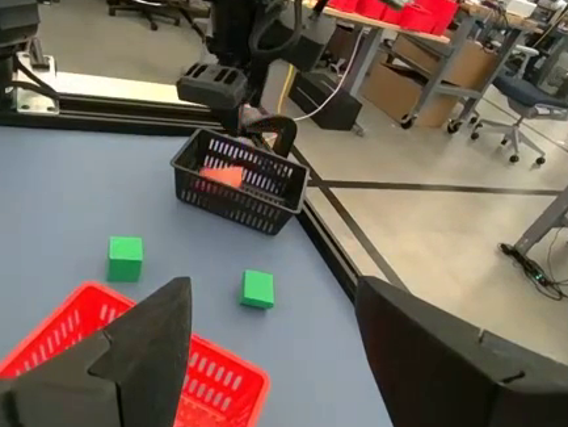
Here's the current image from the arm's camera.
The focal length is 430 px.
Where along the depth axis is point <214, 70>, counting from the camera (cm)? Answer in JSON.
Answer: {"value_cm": 37}
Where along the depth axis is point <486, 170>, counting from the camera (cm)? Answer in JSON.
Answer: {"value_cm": 336}
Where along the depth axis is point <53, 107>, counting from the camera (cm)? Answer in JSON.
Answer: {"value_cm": 52}
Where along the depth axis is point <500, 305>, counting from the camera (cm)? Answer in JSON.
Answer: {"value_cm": 204}
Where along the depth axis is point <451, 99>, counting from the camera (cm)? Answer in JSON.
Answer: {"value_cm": 358}
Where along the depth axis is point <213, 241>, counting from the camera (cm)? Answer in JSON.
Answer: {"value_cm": 46}
